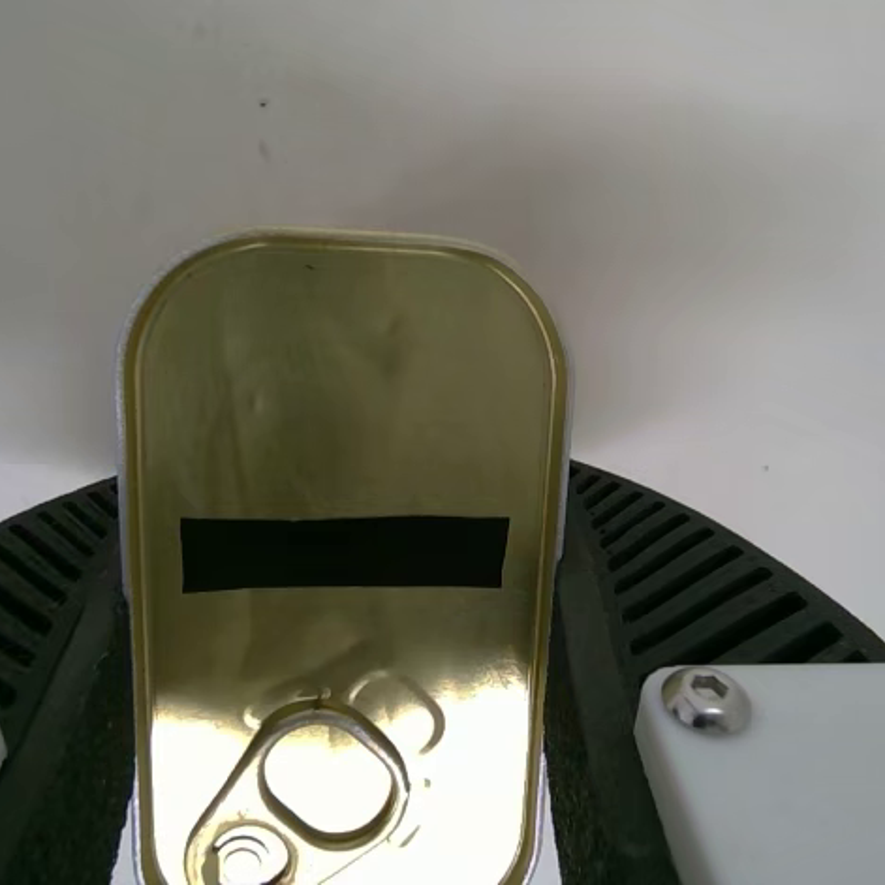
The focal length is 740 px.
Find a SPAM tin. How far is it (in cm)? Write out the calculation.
Position in the image: (354, 414)
Edge pixels: (123, 558), (558, 558)
Size in the image = 558 − 123 = 435 px
Physical size ≈ 5.5 cm
Depth = focal length × physical size ÷ size in the image = 740 × 5.5 ÷ 435 = 9.4 cm
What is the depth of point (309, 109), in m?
0.14
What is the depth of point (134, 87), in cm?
13.7
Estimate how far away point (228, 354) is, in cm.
9.0
